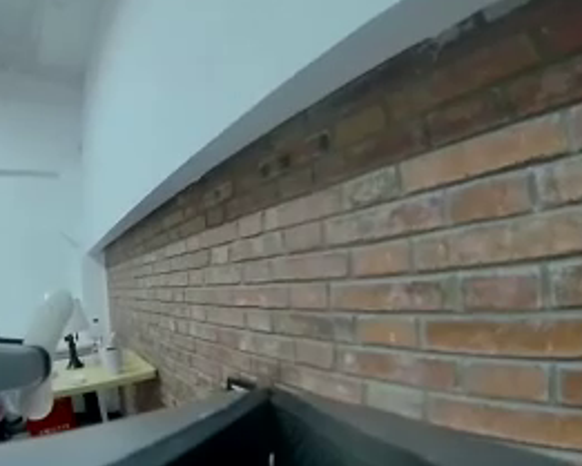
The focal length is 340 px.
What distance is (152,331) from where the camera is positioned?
1.44 m

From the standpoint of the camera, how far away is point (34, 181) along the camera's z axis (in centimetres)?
214.6

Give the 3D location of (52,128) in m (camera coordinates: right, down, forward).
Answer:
(-1.880, -0.829, 2.275)

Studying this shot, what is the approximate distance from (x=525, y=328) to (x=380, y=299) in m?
0.22

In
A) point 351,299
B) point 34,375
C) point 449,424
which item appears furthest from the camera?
point 351,299

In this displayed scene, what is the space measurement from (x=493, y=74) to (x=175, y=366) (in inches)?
52.59

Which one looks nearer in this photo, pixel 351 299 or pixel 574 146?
pixel 574 146

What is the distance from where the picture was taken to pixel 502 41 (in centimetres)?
36.0

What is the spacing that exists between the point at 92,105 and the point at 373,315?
89.37 inches

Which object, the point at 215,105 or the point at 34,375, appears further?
the point at 215,105

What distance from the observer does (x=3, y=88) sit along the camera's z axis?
206.1 centimetres

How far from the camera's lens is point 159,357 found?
4.538 feet

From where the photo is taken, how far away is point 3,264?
1.92 m

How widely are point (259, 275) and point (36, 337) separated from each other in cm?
60.6

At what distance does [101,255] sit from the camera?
233.6cm

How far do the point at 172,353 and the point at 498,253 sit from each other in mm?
1210

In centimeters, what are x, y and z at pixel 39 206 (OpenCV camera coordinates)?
(-185.2, -19.8, 214.2)

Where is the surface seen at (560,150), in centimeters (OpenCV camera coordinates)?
(31.0, -9.5, 32.3)

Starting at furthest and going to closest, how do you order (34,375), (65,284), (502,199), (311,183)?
(65,284)
(311,183)
(502,199)
(34,375)

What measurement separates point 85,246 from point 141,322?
1036 millimetres

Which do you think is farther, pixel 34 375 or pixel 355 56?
pixel 355 56

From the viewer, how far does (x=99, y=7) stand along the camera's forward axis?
1834 mm

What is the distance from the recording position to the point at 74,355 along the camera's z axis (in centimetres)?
142.3
